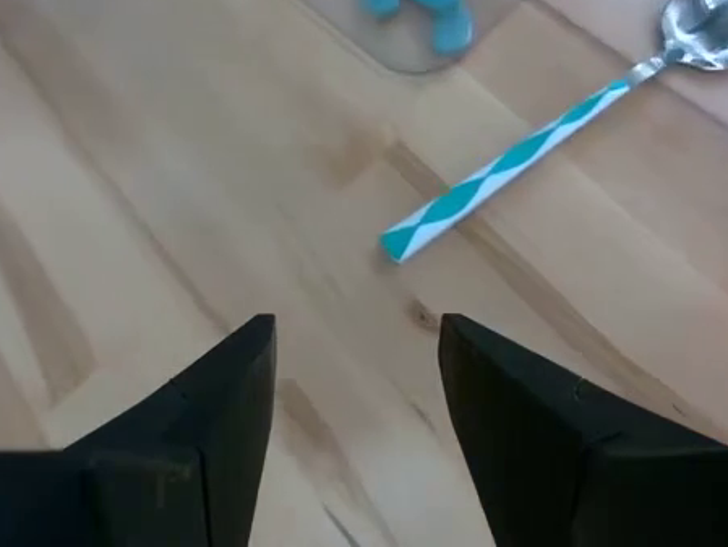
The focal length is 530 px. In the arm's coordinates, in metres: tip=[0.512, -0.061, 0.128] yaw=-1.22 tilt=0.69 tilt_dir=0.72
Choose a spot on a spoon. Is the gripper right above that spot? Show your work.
Spoon: pixel (566, 125)
Where the gripper would land: (427, 369)
Offset right in the picture ≈ 0.063 m
Offset up in the picture ≈ 0.096 m
Picture right, in the arm's axes = (cos(yaw), sin(yaw)) = (cos(-1.22), sin(-1.22)) = (0.344, -0.939)
Picture up, in the arm's axes = (-sin(yaw), cos(yaw)) = (0.939, 0.344)
Move = offset right * picture right + offset up * picture up = 0.063 * (0.344, -0.939) + 0.096 * (0.939, 0.344) = (0.112, -0.026) m
Goal = tip + move = (0.512, -0.061) + (0.112, -0.026) = (0.624, -0.087) m
Distance to move = sqrt(0.112^2 + (-0.026)^2) = 0.115 m
Lined up (within 0.02 m)? 0.115 >= 0.02, so no
